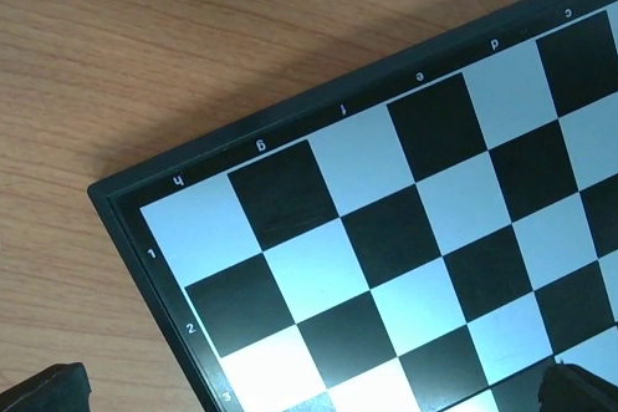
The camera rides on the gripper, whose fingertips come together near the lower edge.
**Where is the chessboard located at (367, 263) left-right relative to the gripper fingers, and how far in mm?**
Right by 20mm.

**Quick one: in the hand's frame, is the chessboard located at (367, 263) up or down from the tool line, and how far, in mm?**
Down by 23mm.

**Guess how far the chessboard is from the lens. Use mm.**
~187mm.

